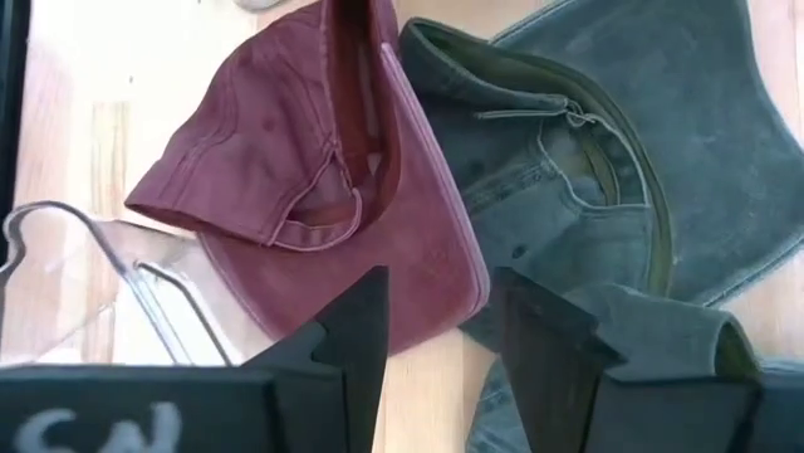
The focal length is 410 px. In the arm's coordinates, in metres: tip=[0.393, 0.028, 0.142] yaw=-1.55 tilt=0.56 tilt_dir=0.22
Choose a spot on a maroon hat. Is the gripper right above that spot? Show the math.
Maroon hat: at (299, 174)
Spot straight below the gripper: (446, 299)
Error right in the picture ≈ -0.087 m
Error up in the picture ≈ 0.076 m
Picture right, in the arm's axes = (cos(yaw), sin(yaw)) = (cos(-1.55), sin(-1.55)) = (0.021, -1.000)
Picture up, in the arm's axes = (-sin(yaw), cos(yaw)) = (1.000, 0.021)
Move = error right × picture right + error up × picture up = -0.087 × (0.021, -1.000) + 0.076 × (1.000, 0.021) = (0.074, 0.089) m
Target = tip + move = (0.393, 0.028) + (0.074, 0.089) = (0.467, 0.117) m
Length of the move = √(0.074² + 0.089²) = 0.116 m
Lined up (within 0.02 m)? 0.116 ≥ 0.02, so no
